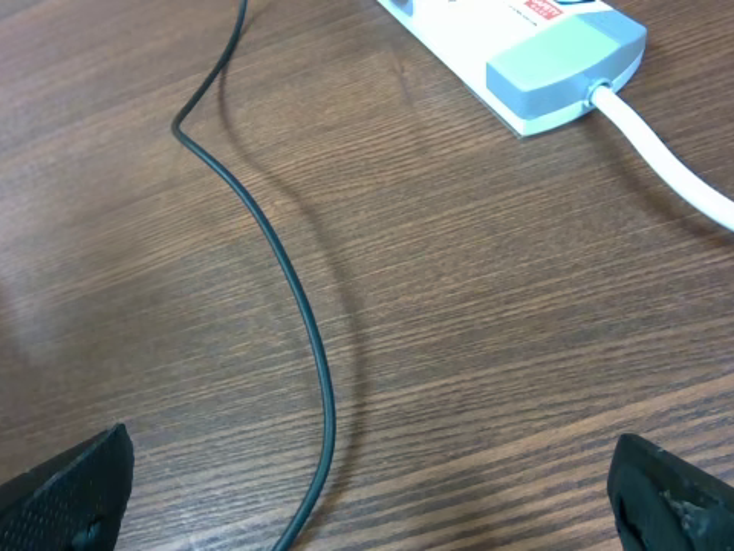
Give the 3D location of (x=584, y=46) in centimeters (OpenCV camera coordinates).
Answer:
(8.8, -9.2, 19.7)

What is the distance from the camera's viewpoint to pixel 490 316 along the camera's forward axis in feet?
0.572

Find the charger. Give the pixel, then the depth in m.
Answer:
[300,308], 0.186 m

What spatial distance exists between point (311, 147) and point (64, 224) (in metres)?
0.142

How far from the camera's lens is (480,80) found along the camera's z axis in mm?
223

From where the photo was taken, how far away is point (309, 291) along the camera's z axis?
0.201 meters

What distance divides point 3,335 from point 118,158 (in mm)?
114

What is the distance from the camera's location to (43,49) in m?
0.405

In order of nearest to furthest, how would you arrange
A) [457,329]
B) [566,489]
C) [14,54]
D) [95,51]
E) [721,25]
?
[566,489], [457,329], [721,25], [95,51], [14,54]

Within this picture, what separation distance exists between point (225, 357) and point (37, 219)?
165 mm

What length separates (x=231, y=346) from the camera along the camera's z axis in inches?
7.76

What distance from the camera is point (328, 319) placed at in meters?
0.192

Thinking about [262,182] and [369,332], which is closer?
[369,332]

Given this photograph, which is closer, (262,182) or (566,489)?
(566,489)

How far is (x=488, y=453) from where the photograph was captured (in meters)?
0.151

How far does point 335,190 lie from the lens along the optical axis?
22.7 centimetres

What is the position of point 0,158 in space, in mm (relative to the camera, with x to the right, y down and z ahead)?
(-241, -77, 326)

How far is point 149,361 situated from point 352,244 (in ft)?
0.317
